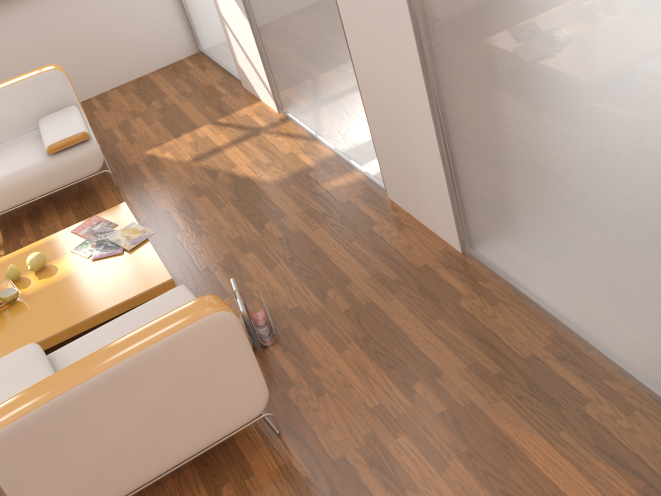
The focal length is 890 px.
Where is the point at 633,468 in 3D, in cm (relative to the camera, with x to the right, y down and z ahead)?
(94, 68, 275)

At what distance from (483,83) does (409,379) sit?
3.67 feet

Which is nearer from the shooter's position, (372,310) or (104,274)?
(372,310)

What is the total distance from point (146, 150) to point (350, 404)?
10.2ft

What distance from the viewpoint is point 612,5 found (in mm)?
2304

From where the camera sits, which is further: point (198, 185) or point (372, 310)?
point (198, 185)

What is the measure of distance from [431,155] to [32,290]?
2092 mm

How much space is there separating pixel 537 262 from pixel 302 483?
120 centimetres

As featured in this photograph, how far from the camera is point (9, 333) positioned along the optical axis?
161 inches

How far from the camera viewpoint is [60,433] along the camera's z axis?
2764 mm

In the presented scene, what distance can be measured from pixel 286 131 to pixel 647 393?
10.2 feet

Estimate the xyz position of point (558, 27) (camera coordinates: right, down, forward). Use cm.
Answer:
(65, -63, 256)

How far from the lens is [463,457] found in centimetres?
296

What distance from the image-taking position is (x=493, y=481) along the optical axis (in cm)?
285

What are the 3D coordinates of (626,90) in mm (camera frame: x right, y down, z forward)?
(791, -420, 2403)

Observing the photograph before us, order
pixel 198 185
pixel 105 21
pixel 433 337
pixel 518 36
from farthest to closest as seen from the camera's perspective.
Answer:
pixel 105 21
pixel 198 185
pixel 433 337
pixel 518 36

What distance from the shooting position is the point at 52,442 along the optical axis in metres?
2.76

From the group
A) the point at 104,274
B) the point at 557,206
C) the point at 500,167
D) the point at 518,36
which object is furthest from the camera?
the point at 104,274

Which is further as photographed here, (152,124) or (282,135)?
(152,124)

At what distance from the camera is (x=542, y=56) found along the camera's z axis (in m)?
2.70

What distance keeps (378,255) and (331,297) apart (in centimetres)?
34

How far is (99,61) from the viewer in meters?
6.97

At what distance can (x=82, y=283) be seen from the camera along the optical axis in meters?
4.31
